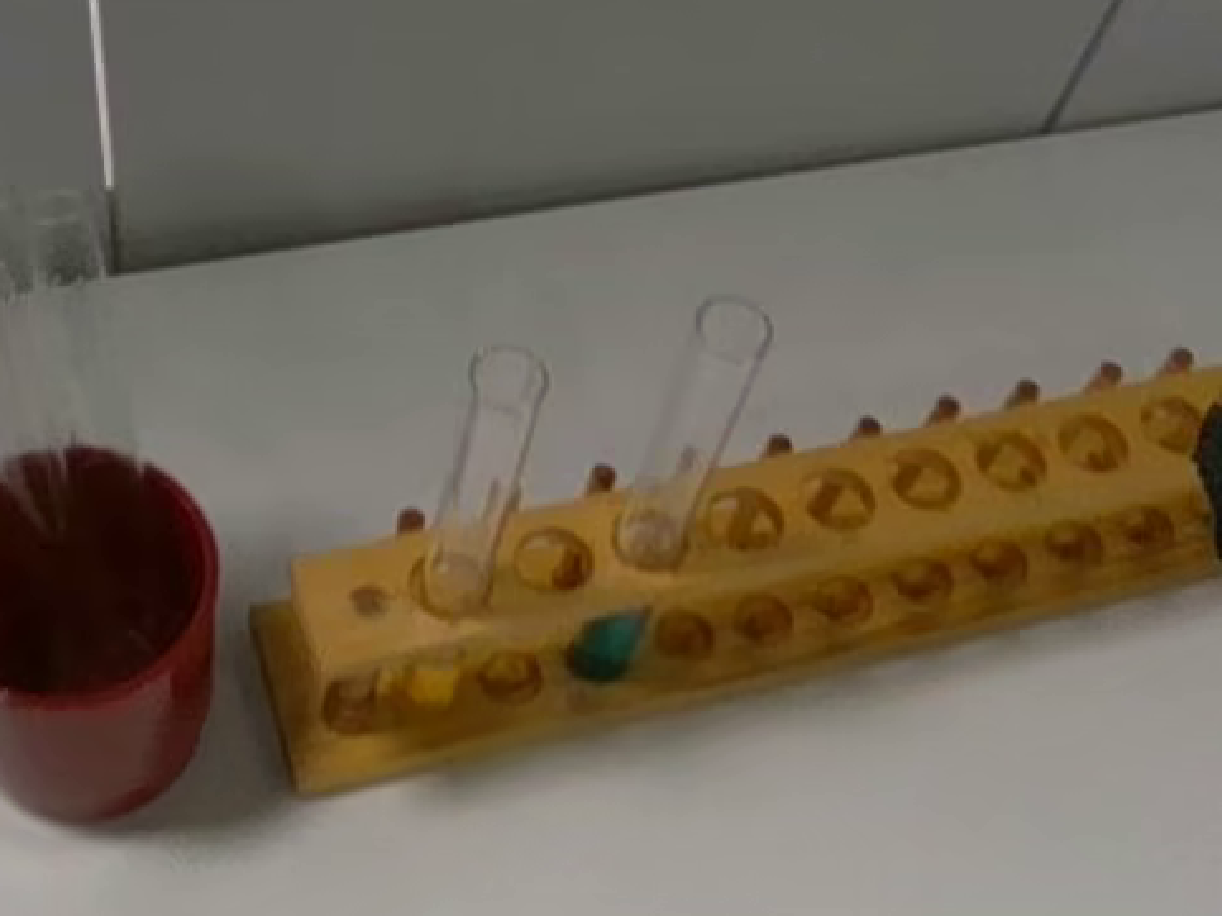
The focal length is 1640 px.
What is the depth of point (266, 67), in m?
0.554
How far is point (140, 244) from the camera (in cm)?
60.7
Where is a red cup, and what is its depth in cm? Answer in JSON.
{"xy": [64, 606], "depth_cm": 46.7}
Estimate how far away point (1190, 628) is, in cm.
56.5
